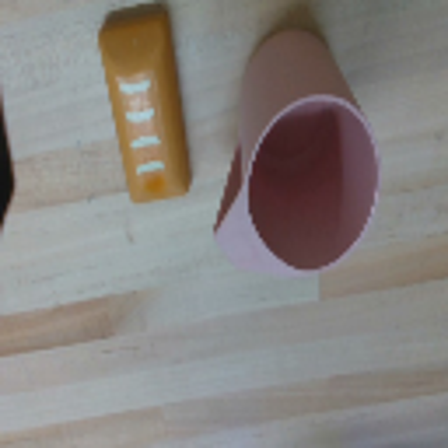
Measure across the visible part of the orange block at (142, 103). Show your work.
Real size ≈ 4.9 cm
Opposite edges: (112, 108), (181, 98)
Size in pixels = √((181 − 112)² + (108 − 98)²) = 70 px
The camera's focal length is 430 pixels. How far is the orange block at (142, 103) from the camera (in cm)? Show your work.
Distance = focal length × real size ÷ size in pixels = 430 × 4.9 ÷ 70 = 30.1 cm
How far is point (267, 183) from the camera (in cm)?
31.4
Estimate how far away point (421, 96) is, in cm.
33.5
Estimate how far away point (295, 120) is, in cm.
33.7
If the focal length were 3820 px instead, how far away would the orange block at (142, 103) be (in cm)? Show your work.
Distance = focal length × real size ÷ size in pixels = 3820 × 4.9 ÷ 70 = 267.4 cm
